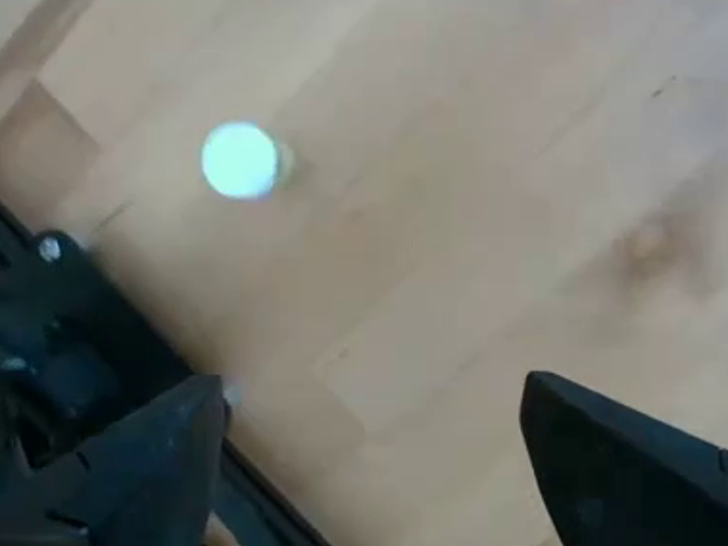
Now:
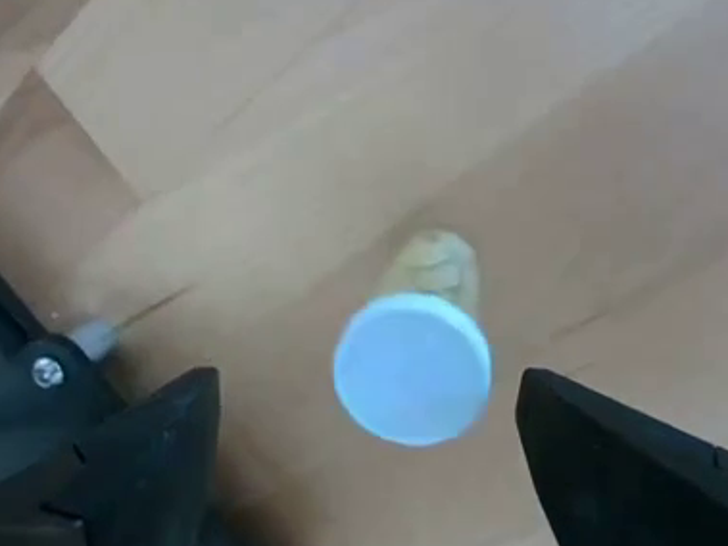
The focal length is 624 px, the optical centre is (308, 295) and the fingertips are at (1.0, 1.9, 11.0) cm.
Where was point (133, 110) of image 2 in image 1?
[95, 97]
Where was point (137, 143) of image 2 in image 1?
[98, 116]
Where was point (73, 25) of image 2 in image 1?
[60, 49]
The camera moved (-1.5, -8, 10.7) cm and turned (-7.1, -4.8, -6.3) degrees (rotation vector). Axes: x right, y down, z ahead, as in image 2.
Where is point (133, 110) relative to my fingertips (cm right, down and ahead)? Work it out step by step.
In image 1: (95, 97)
Lens distortion: small
Corrected for the turn = (95, 97) rotated by (7.1, 4.8, 6.3) degrees = (170, -6)
Disparity in y = -6 - 110 = -116 px
Pixels from centre = -6 - 295 = -301 px
Depth = (focal length * move down - pixels from centre * move ahead) / disparity = (624 * (-8) - (-301) * 10.7) / (-116) = (-4992 - (-3220.7)) / (-116) = -1771.3 / (-116) = 15.3 cm
Right of the camera = (x - centre x) * depth / focal length = (133 - 308) * 15.3 / 624 = -4.3 cm
Down from the camera = (y - centre y) * depth / focal length = (110 - 295) * 15.3 / 624 = -4.5 cm
Offset = (right, down, depth) - fingertips = (-4.3, -4.5, 15.3) - (1.0, 1.9, 11.0) = (-5.3, -6.4, 4.3) cm
Between the fingers? no
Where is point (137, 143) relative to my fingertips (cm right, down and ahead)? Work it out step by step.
In image 1: (98, 116)
Lens distortion: small
Corrected for the turn = (98, 116) rotated by (7.1, 4.8, 6.3) degrees = (172, 14)
Disparity in y = 14 - 143 = -129 px
Pixels from centre = 14 - 295 = -281 px
Depth = (focal length * move down - pixels from centre * move ahead) / disparity = (624 * (-8) - (-281) * 10.7) / (-129) = (-4992 - (-3006.7)) / (-129) = -1985.3 / (-129) = 15.4 cm
Right of the camera = (x - centre x) * depth / focal length = (137 - 308) * 15.4 / 624 = -4.2 cm
Down from the camera = (y - centre y) * depth / focal length = (143 - 295) * 15.4 / 624 = -3.8 cm
Offset = (right, down, depth) - fingertips = (-4.2, -3.8, 15.4) - (1.0, 1.9, 11.0) = (-5.2, -5.7, 4.4) cm
Between the fingers? no
